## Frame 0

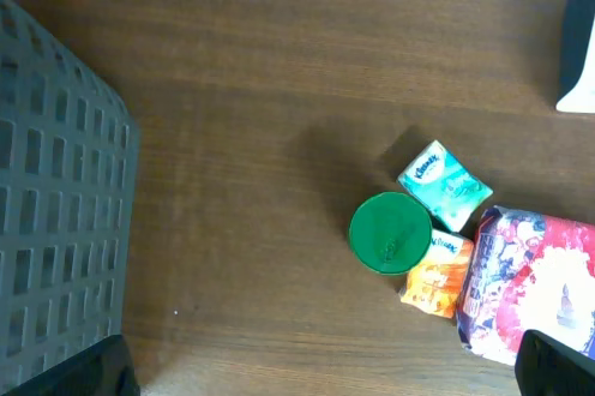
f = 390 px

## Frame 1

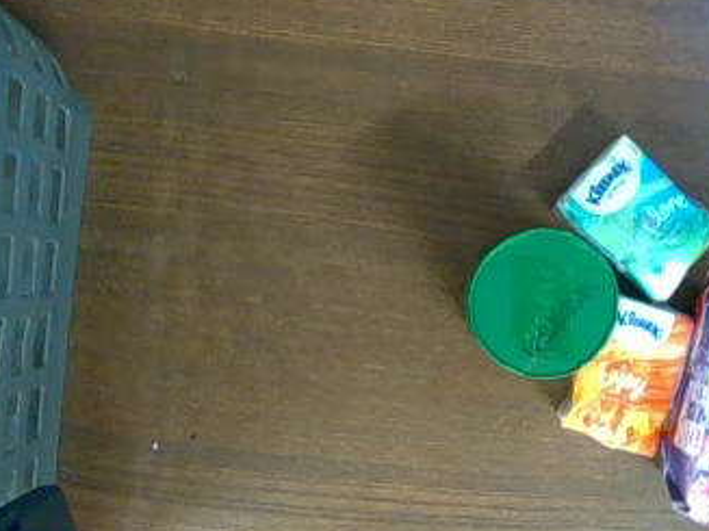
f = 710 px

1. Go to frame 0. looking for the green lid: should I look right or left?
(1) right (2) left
1
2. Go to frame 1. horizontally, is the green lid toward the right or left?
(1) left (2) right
2
